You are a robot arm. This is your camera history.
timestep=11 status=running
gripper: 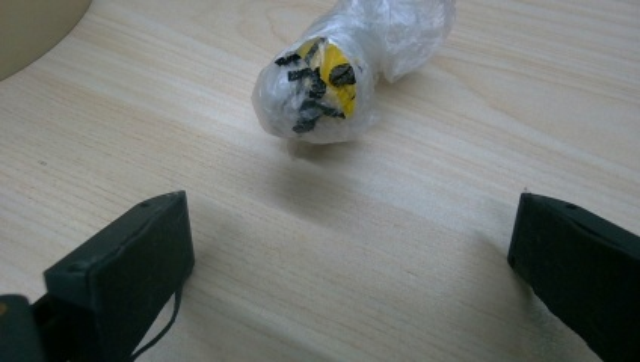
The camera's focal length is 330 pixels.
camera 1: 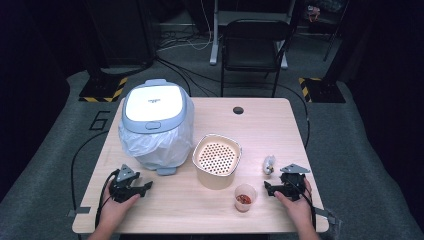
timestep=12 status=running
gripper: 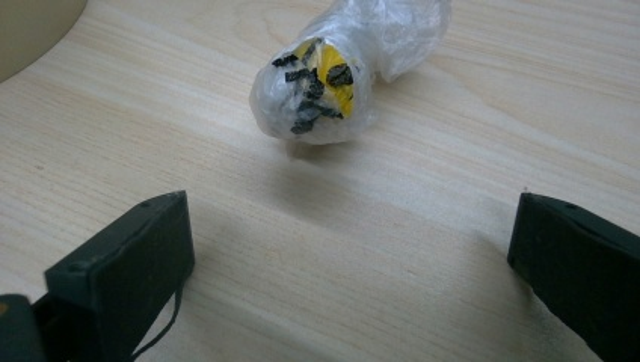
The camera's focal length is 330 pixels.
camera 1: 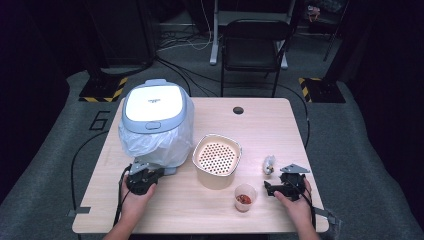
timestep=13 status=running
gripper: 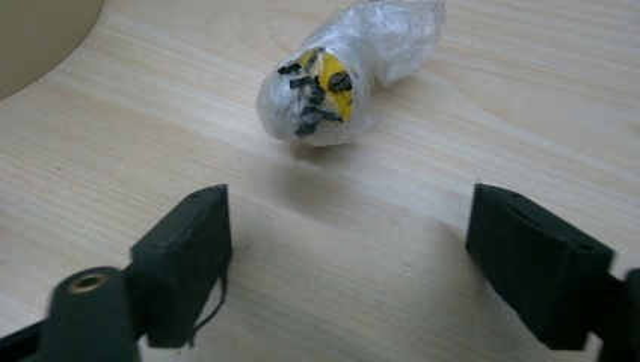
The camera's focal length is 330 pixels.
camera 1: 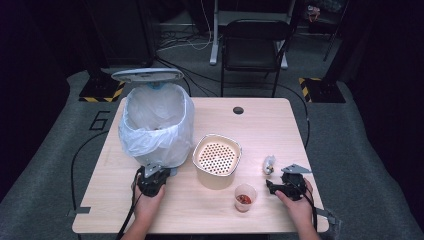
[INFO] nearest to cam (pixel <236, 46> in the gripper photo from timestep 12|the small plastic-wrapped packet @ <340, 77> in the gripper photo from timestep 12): the small plastic-wrapped packet @ <340, 77> in the gripper photo from timestep 12
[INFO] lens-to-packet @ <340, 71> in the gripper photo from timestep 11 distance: 8.2cm
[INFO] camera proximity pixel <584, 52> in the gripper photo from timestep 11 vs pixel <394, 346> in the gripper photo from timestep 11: pixel <394, 346> in the gripper photo from timestep 11
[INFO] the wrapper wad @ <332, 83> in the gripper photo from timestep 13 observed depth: 8.8cm
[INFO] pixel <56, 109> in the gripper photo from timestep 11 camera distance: 12.3cm
